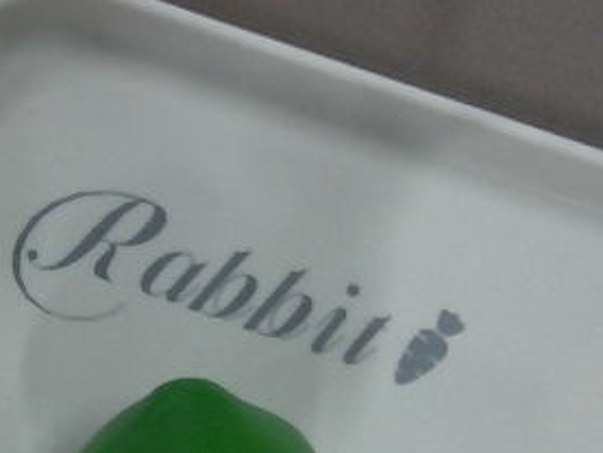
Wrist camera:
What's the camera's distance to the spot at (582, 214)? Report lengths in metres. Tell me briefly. Estimated at 0.207 m.
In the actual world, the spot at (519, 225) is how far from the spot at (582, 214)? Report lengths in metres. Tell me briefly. 0.012 m
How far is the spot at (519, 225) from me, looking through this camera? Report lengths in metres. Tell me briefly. Depth: 0.206 m.
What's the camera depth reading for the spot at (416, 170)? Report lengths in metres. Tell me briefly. I'd say 0.203 m.
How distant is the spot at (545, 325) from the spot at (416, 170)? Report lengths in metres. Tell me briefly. Close to 0.039 m.
